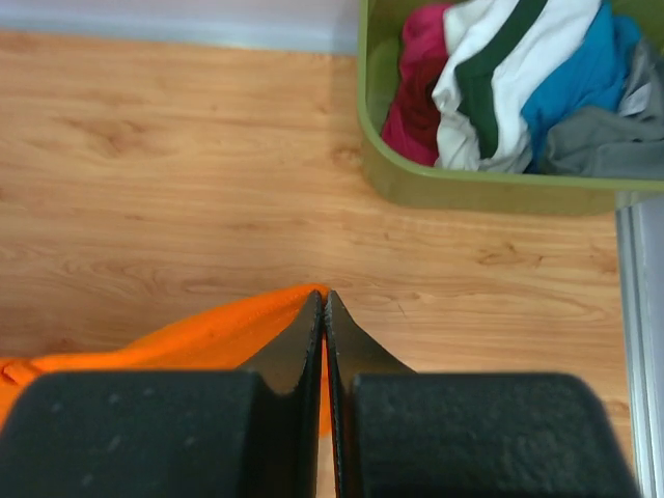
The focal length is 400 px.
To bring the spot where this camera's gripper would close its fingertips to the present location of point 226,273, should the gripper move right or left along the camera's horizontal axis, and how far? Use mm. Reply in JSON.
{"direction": "left", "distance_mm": 125}

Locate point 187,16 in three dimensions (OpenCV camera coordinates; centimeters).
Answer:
(-19.7, -32.5, 56.0)

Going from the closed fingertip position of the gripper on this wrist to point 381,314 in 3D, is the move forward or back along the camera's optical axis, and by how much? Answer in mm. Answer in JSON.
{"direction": "forward", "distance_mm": 348}

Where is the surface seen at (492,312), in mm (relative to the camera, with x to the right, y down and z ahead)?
(206, 82, 499)

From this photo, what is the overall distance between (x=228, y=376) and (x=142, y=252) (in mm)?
525

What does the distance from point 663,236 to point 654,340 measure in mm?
138

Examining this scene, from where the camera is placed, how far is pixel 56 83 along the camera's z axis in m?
0.553

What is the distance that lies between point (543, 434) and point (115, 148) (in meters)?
0.606

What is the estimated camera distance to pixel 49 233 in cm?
51.1

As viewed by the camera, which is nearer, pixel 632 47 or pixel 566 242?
pixel 632 47

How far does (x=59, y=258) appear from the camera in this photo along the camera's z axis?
1.655 ft

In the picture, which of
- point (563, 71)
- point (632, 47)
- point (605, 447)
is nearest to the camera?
point (605, 447)

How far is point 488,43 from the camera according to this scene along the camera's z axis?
41.4cm

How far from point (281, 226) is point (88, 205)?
0.254 m

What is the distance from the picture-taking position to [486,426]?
3.1cm

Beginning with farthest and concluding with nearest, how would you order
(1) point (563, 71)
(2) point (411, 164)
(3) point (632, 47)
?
(3) point (632, 47), (1) point (563, 71), (2) point (411, 164)

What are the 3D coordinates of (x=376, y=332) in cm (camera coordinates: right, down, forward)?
(6.0, 10.4, 49.3)

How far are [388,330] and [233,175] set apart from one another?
0.923 ft

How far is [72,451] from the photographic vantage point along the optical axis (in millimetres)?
30

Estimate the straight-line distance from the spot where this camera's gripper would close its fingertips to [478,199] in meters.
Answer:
0.350

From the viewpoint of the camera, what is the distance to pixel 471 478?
2.9cm

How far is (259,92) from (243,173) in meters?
0.121

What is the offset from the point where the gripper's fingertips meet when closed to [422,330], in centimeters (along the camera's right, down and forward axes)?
(11.8, 8.2, 34.5)

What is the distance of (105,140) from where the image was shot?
21.16 inches

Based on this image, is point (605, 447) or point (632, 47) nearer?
point (605, 447)

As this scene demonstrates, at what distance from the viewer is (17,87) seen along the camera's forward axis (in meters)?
0.550
